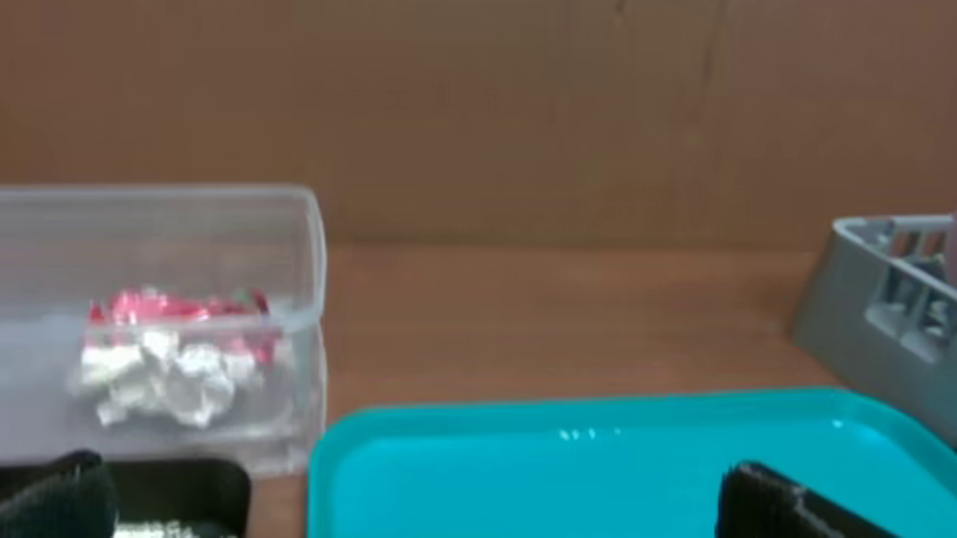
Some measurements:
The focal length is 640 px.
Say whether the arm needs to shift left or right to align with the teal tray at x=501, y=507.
The teal tray at x=501, y=507 is positioned to the gripper's right.

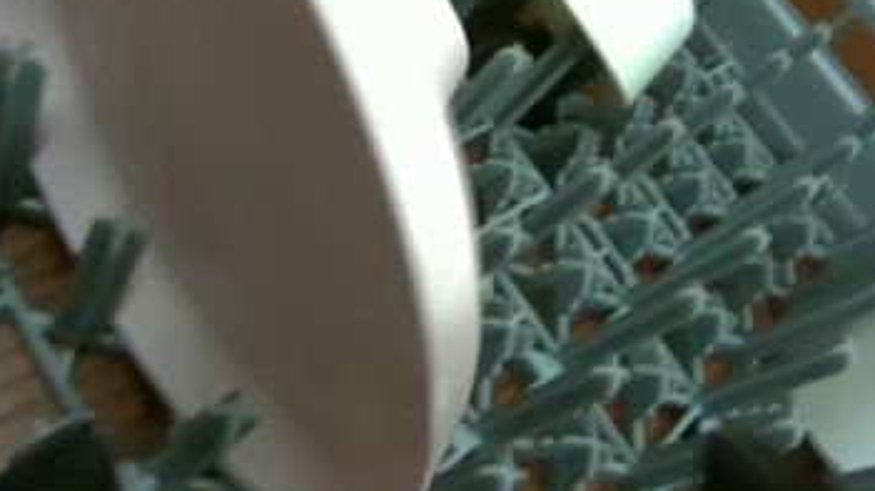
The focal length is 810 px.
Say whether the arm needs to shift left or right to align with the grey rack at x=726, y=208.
The grey rack at x=726, y=208 is positioned to the gripper's right.

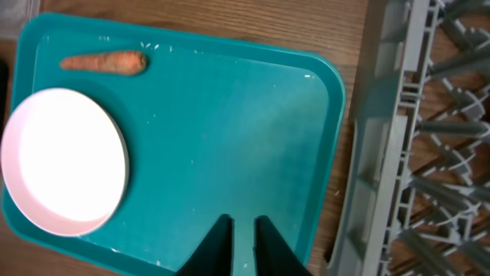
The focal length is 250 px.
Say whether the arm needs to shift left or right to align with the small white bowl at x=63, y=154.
The small white bowl at x=63, y=154 is positioned to the gripper's left.

